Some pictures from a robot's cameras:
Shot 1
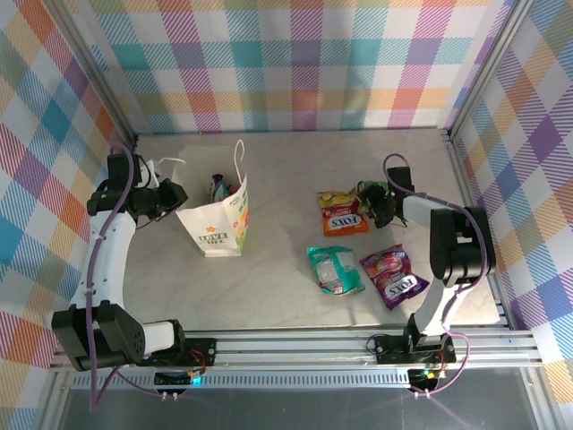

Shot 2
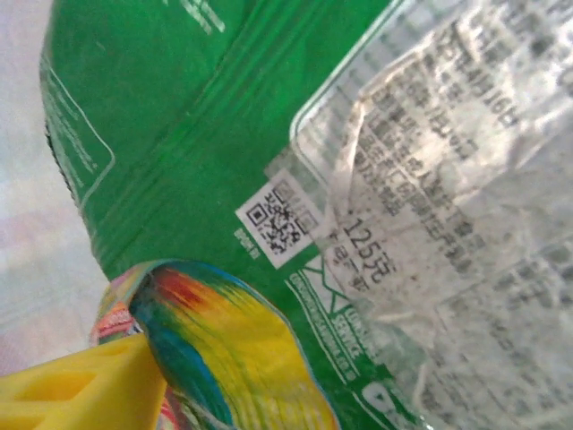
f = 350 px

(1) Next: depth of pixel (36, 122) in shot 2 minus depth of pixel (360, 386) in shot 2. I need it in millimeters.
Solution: 134
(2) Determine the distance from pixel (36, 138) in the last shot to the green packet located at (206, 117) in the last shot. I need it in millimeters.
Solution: 189
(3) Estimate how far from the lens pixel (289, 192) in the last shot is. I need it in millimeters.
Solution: 55
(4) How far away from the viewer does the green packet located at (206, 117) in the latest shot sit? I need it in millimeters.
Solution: 58
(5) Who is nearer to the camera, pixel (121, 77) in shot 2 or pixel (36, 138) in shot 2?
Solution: pixel (121, 77) in shot 2
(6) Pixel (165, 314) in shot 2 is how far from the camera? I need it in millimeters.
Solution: 71
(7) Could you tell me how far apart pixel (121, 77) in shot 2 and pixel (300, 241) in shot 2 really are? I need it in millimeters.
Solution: 44
